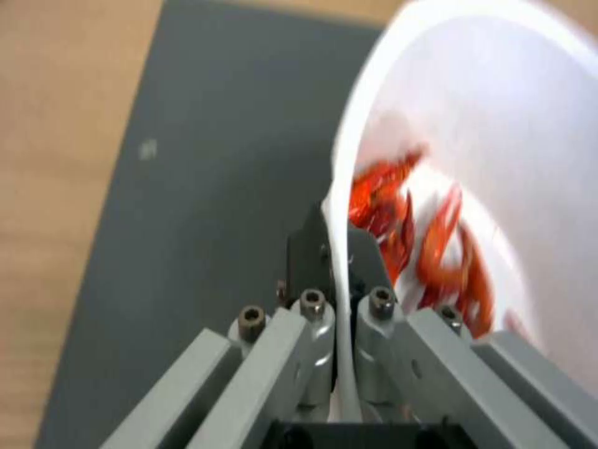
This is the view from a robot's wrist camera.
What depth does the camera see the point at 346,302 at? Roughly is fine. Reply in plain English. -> 11cm from the camera.
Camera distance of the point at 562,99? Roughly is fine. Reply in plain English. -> Maybe 18cm.
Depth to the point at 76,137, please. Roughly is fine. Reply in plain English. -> It's about 23cm away.
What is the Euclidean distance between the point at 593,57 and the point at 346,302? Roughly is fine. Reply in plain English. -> It's about 18cm.
